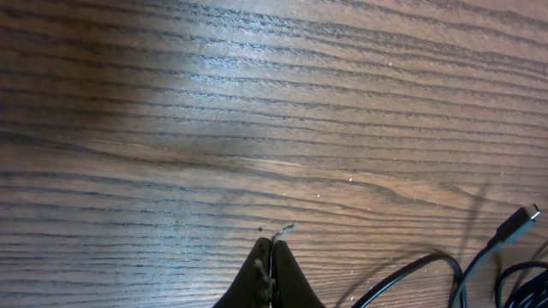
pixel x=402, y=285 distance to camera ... 19.5 cm.
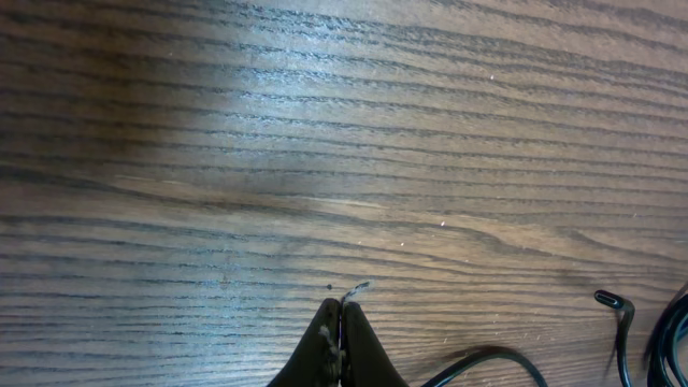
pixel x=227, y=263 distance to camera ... 11.3 cm.
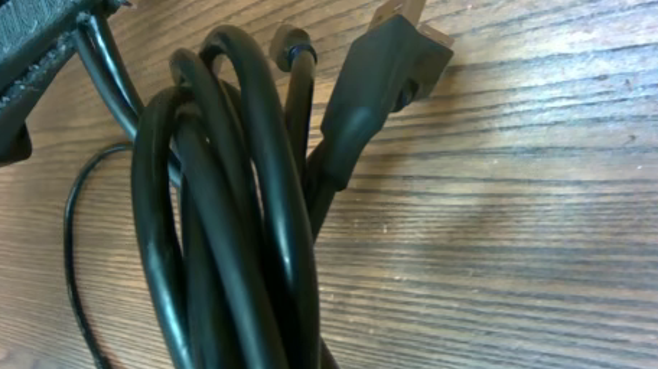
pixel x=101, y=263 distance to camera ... 27.5 cm.
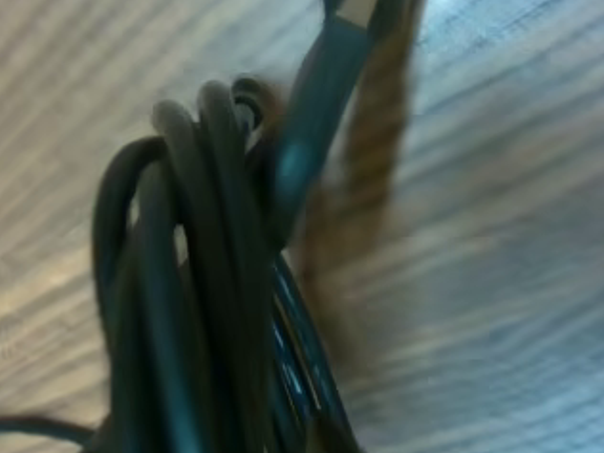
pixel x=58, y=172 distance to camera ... 17.3 cm.
